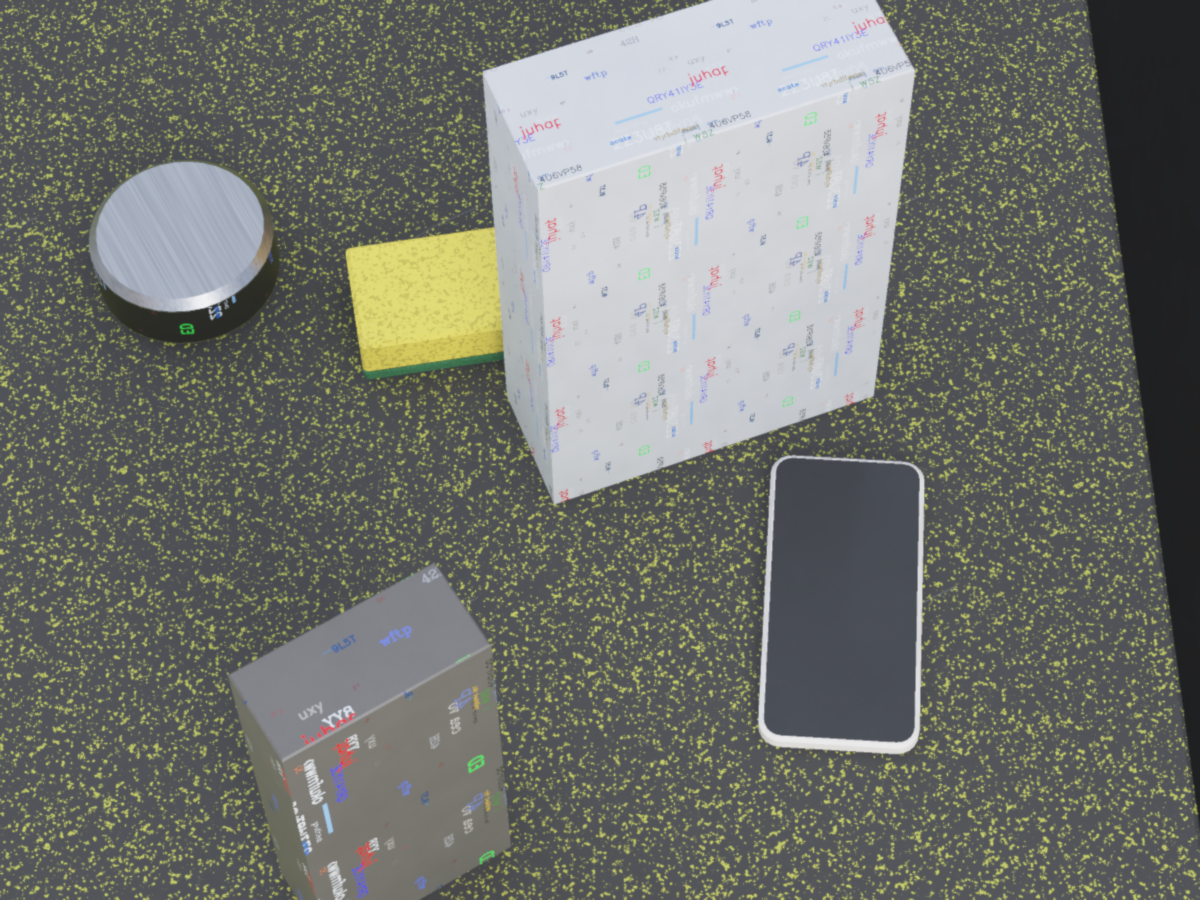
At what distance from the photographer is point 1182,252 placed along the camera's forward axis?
2137mm

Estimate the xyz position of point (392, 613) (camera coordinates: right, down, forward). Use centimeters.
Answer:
(-7.6, 6.0, 107.3)

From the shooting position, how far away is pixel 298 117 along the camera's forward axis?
1423mm

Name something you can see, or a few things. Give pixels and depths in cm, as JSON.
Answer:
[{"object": "sponge", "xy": [427, 303], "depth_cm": 133.2}]

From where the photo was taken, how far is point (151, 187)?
1.359 metres

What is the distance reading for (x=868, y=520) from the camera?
1294mm

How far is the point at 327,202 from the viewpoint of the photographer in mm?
1396

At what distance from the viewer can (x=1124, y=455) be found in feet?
4.328

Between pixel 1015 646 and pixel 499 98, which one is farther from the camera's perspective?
pixel 1015 646

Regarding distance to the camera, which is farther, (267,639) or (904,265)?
(904,265)

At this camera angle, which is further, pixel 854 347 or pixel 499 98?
pixel 854 347

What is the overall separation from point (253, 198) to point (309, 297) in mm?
53

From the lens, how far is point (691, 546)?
4.258ft

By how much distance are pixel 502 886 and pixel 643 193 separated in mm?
298

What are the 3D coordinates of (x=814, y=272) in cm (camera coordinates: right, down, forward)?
(9.0, -7.4, 122.8)

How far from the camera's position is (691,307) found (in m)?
1.214

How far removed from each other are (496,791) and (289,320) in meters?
0.292

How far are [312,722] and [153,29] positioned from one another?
1.699ft
